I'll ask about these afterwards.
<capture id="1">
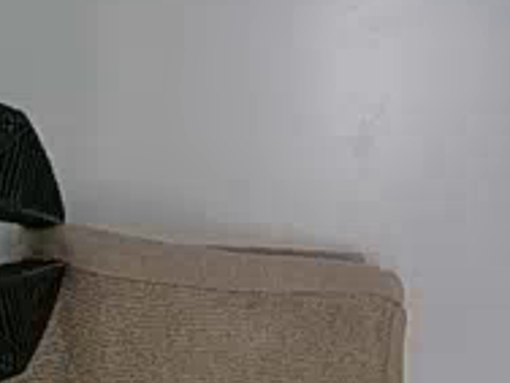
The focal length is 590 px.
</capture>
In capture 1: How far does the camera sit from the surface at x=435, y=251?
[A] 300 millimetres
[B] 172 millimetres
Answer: A
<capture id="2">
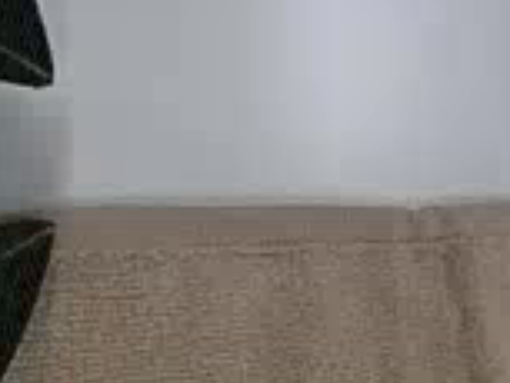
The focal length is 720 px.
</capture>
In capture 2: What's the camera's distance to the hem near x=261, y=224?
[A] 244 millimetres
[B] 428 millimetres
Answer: A
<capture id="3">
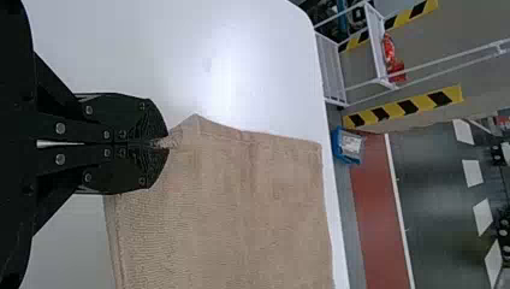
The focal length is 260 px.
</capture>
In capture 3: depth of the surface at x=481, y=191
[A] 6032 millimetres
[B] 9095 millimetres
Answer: A
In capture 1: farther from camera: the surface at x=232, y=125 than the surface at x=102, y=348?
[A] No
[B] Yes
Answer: B
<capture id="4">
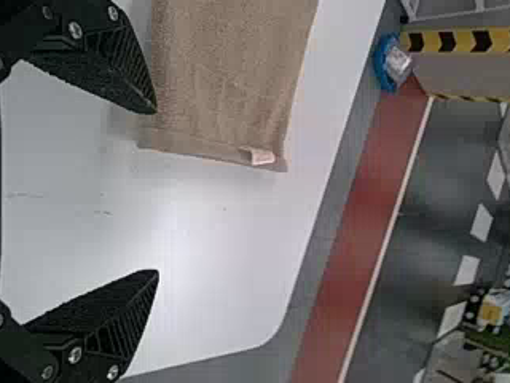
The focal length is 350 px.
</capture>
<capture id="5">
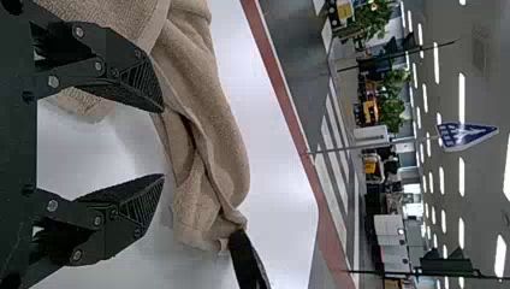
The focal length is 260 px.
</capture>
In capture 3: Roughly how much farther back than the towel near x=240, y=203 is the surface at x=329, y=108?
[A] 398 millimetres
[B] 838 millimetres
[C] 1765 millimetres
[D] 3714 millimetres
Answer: C
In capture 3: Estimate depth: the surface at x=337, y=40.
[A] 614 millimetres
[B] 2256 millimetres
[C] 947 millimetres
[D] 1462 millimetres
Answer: B
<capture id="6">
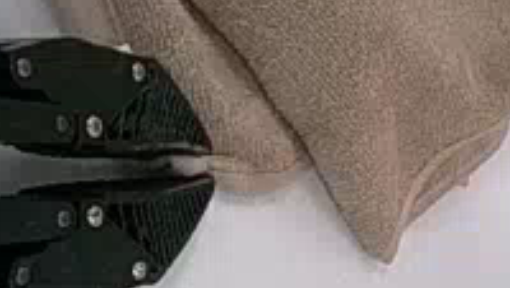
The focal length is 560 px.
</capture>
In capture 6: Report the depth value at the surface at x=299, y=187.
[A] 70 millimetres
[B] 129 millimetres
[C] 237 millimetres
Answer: C
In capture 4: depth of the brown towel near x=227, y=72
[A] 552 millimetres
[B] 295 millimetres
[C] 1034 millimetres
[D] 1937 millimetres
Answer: B
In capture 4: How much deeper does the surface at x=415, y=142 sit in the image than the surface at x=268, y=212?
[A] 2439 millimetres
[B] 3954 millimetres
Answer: A
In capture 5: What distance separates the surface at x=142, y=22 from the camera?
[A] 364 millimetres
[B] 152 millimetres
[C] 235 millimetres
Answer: C
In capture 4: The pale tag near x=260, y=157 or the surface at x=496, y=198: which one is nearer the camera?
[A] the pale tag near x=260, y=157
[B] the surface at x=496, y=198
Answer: A
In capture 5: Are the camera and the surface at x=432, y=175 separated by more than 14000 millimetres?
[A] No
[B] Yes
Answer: A
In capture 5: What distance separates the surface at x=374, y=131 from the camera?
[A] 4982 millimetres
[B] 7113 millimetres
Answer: B
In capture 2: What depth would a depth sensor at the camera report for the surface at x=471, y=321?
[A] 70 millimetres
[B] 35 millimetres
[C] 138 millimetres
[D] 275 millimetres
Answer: D
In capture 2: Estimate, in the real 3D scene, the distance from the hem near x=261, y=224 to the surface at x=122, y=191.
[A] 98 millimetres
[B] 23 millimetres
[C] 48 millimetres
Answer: C
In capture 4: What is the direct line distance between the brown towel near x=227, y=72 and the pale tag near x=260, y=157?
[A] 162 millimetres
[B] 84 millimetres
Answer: B
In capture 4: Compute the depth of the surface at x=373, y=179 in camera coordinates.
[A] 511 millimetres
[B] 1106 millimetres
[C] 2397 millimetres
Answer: C
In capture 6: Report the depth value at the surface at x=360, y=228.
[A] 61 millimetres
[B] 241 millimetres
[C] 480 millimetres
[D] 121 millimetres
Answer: B
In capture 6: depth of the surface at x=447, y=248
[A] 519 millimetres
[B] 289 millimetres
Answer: B
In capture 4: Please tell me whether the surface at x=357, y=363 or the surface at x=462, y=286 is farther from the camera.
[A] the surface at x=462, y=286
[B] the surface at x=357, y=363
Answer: A
